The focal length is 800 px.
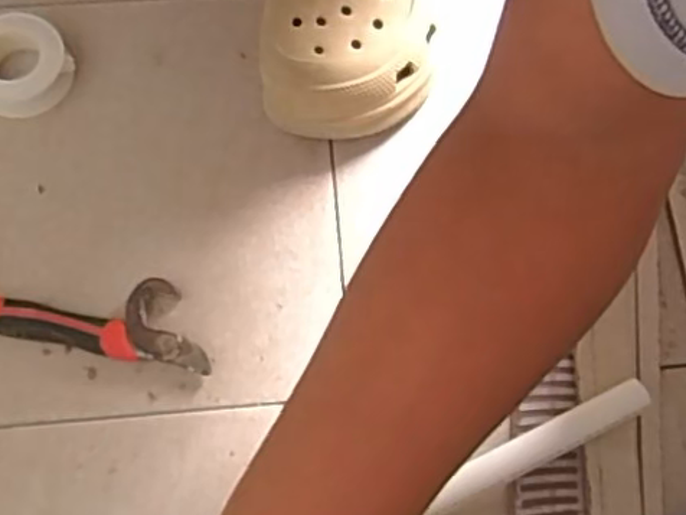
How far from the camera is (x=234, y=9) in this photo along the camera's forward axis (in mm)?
599

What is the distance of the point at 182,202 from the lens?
1.780ft

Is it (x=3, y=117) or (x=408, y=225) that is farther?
(x=3, y=117)

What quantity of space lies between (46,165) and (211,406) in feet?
0.657

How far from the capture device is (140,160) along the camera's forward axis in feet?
1.830

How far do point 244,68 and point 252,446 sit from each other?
26.3 centimetres

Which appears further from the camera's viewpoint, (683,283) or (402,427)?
(683,283)

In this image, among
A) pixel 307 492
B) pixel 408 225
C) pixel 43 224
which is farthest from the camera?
pixel 43 224

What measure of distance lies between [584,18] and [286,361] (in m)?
0.309

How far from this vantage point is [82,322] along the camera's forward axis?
49.7cm

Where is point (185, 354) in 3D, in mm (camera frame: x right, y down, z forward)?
(-96, 60, 492)

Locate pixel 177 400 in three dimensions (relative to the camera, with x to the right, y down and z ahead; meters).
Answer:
(-0.100, 0.088, 0.492)

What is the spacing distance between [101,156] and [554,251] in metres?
0.362

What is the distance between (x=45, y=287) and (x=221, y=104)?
0.169 m

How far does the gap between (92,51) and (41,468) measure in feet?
0.946

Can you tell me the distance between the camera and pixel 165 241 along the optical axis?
531 mm

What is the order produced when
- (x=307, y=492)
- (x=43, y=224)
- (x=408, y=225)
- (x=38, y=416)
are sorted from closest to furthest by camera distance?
(x=307, y=492), (x=408, y=225), (x=38, y=416), (x=43, y=224)

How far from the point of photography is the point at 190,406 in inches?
19.29

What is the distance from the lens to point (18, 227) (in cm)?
53.5

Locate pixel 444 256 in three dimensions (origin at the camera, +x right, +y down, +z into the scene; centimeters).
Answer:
(3.9, 0.0, 30.5)

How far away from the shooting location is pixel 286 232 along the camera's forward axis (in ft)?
1.738

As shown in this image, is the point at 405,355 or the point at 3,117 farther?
the point at 3,117

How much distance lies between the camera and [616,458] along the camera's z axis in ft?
1.488
